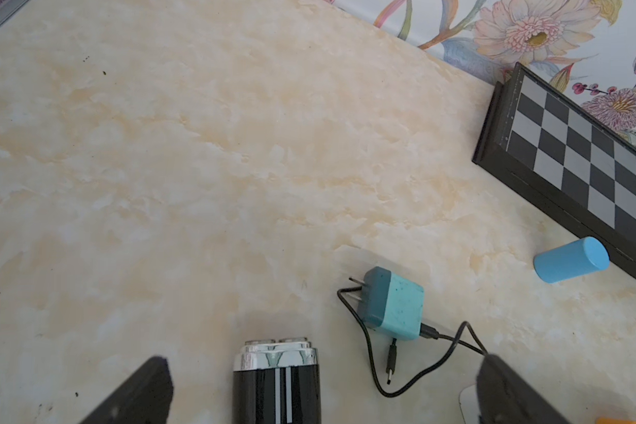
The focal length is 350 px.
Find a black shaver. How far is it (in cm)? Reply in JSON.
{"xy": [277, 371], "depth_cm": 21.5}
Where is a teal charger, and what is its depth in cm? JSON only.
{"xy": [390, 309], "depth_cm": 26.2}
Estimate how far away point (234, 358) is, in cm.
24.1
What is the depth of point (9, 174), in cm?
24.6
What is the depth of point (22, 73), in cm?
28.0
